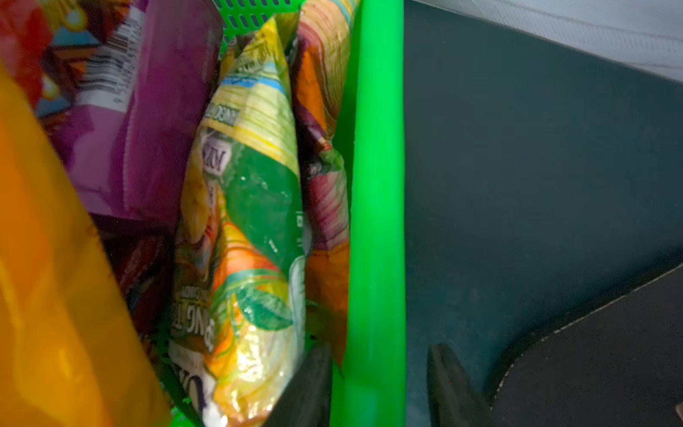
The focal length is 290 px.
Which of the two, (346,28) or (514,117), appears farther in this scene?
(514,117)

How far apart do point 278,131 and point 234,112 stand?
0.02 meters

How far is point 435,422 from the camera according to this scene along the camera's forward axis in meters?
0.08

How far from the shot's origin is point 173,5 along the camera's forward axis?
0.460ft

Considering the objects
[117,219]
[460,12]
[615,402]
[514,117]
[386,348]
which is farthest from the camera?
[460,12]

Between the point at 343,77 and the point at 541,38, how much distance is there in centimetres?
19.0

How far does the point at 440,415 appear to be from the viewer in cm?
7.7

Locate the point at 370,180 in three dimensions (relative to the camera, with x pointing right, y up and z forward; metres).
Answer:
(0.010, 0.010, 0.088)

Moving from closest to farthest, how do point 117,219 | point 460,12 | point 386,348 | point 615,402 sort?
point 386,348 < point 117,219 < point 615,402 < point 460,12

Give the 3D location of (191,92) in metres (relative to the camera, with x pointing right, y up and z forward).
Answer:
(-0.074, 0.056, 0.147)

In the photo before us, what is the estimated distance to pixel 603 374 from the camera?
0.14 m

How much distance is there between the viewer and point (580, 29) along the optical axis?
0.19m

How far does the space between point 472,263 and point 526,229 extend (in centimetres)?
4.1

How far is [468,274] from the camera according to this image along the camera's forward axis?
176 millimetres

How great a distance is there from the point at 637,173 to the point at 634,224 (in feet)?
0.11

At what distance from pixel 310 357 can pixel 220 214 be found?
4.9 cm

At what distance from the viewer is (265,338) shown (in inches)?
3.41

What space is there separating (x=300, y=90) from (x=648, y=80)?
0.823 ft

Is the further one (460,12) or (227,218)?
(460,12)

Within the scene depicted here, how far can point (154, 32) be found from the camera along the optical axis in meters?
0.13

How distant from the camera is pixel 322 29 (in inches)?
4.40

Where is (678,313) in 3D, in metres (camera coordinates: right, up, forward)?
(0.179, -0.050, 0.137)

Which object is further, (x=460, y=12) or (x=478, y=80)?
(x=460, y=12)
